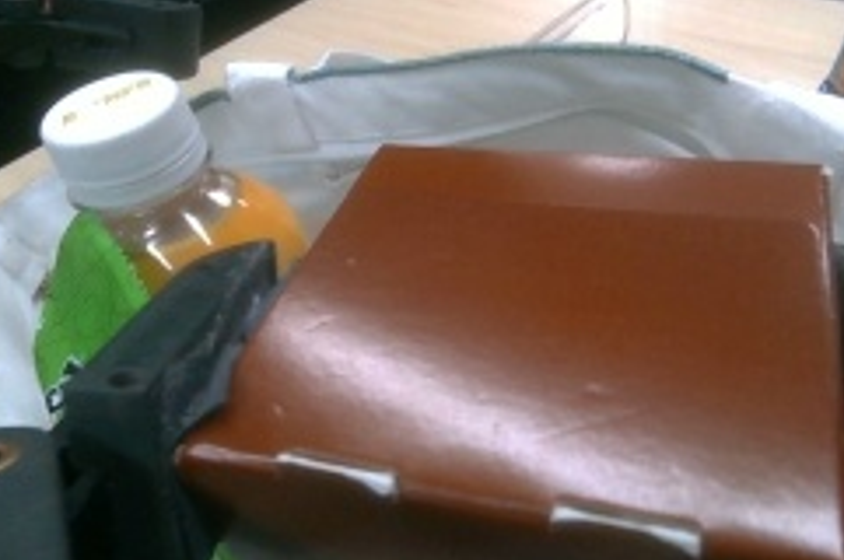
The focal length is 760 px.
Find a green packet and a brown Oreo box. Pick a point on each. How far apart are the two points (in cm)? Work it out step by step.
Green packet: pixel (89, 260), depth ≈ 14.4 cm
Brown Oreo box: pixel (516, 456), depth ≈ 6.5 cm
Gap in the image plane ≈ 7.7 cm
Depth gap = 14.4 - 6.5 = 7.9 cm
Distance = sqrt(gap in the image plane^2 + depth gap^2) = sqrt(7.7^2 + 7.9^2) = 11.0 cm
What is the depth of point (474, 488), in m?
0.06
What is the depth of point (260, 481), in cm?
6.8
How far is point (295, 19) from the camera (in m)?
0.59
